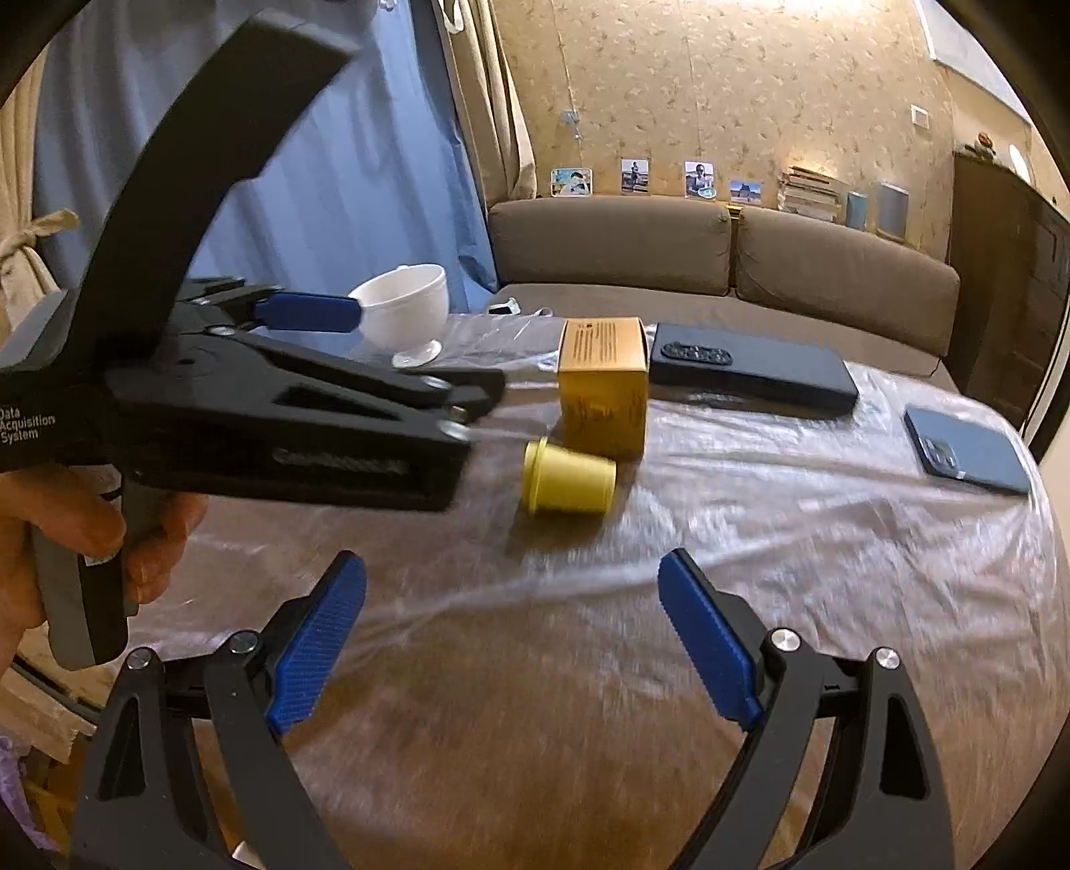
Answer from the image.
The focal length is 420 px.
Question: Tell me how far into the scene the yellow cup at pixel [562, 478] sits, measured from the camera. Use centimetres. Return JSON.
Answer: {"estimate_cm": 19.5}

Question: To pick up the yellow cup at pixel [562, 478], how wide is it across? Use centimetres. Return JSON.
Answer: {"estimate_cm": 2.9}

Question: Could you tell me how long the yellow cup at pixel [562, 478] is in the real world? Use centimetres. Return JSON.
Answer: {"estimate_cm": 4.4}

